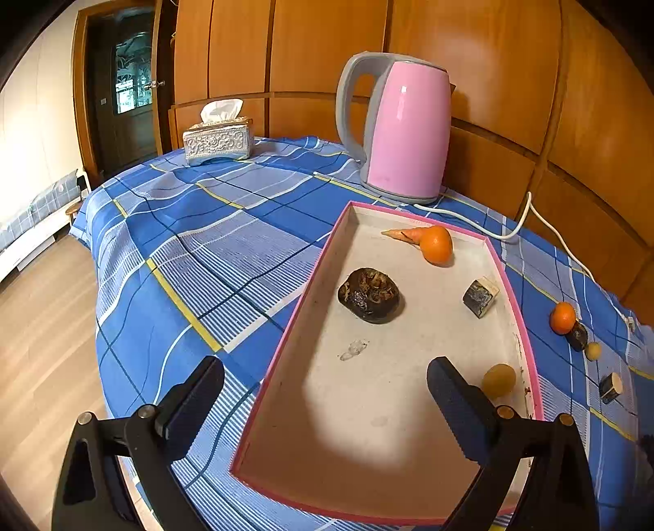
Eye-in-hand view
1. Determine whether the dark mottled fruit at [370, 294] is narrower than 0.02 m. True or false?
false
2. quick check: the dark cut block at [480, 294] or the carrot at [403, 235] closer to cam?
dark cut block
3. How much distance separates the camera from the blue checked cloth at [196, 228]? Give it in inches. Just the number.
11.5
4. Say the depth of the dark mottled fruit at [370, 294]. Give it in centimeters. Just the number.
19.0
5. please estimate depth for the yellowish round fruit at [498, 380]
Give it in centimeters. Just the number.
14.1
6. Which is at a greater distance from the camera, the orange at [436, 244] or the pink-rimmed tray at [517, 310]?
orange
